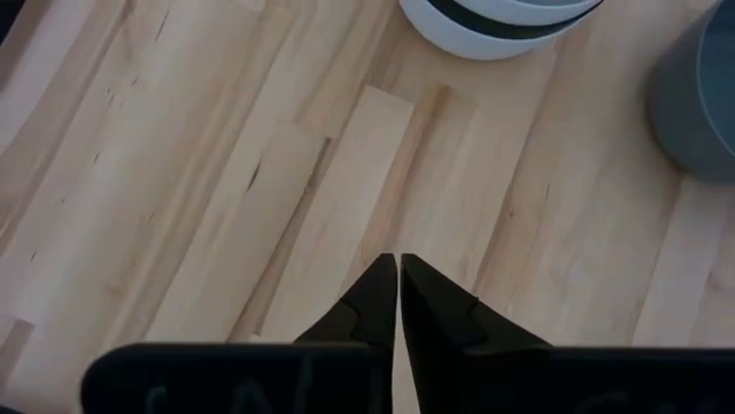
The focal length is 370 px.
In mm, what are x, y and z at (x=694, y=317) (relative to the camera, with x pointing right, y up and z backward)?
(263, -87, -298)

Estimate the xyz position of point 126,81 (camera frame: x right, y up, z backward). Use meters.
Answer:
(-0.178, 0.095, -0.269)

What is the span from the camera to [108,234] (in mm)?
258

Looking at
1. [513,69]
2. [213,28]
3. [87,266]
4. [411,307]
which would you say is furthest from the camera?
[513,69]

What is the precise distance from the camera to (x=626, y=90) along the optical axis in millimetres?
309

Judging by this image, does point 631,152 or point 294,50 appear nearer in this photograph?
point 294,50

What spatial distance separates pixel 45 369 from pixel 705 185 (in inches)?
20.46

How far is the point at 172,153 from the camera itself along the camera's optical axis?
0.27 metres

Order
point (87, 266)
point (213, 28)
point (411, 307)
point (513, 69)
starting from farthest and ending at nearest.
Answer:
point (513, 69) → point (213, 28) → point (87, 266) → point (411, 307)

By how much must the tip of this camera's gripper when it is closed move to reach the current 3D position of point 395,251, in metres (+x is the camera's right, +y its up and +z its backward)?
(0.009, -0.011, -0.168)

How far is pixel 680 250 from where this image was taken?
30.2 cm

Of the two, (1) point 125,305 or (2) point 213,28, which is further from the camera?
(2) point 213,28

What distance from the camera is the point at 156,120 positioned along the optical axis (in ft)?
0.88

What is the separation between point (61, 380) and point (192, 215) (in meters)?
0.14

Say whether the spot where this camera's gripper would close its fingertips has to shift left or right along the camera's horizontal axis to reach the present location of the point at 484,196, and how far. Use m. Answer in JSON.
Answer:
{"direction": "right", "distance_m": 0.078}

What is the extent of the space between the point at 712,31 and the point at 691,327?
244 millimetres

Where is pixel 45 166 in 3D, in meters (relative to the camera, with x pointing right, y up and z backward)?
(-0.228, 0.031, -0.258)

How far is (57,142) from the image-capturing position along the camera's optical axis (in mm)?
261

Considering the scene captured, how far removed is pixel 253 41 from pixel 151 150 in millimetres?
110

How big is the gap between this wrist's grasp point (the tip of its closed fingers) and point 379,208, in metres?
0.17

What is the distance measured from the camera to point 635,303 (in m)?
0.29

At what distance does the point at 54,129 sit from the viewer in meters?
0.26

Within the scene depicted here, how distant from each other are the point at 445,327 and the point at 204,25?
299mm

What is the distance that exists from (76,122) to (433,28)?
261mm

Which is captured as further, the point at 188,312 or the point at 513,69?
the point at 513,69

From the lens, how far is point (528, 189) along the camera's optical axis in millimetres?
293

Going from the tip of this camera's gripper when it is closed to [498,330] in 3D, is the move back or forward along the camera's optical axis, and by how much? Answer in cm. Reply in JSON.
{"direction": "back", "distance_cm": 4.7}
